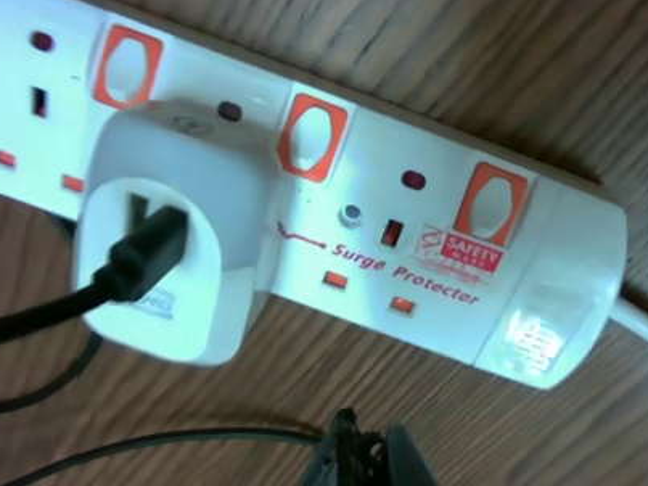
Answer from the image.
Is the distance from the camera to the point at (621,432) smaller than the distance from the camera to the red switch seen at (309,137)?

no

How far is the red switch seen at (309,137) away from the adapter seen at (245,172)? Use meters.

0.029 meters

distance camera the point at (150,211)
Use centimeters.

12.7 centimeters

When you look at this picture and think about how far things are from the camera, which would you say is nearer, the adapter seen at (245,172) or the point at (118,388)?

the adapter seen at (245,172)

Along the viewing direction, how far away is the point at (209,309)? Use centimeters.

13.6 centimeters

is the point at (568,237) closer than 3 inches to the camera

no

